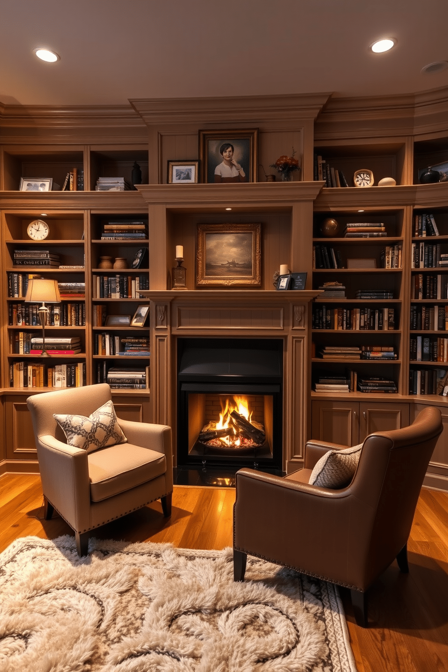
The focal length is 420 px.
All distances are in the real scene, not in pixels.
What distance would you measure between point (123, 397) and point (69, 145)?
231 centimetres

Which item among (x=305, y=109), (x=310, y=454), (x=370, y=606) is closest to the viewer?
(x=370, y=606)

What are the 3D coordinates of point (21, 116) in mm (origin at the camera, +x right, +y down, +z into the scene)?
(-1778, -1929, 3689)

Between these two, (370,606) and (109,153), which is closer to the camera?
(370,606)

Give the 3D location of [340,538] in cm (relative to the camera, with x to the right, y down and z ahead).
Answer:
(53, 91, 190)

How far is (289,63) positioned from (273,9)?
557mm

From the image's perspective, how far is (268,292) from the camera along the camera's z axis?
3.43m

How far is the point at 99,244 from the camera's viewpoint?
3.96 m

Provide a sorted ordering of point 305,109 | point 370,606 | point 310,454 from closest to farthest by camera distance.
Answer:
point 370,606
point 310,454
point 305,109

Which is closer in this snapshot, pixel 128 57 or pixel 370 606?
pixel 370 606

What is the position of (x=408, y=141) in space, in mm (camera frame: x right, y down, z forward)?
(1544, -1631, 3525)

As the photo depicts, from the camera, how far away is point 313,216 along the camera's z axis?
3.75m

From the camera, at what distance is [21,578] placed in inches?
86.3

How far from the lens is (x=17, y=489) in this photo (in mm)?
3432

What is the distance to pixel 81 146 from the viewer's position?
3.76m

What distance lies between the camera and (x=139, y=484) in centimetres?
268

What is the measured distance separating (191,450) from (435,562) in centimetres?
212

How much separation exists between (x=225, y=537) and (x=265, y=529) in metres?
0.67

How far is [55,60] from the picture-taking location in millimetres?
2908

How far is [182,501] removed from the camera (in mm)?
3182

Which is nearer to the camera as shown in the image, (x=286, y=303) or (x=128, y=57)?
(x=128, y=57)

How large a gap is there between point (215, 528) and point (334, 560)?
105cm

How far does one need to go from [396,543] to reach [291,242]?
7.79 feet
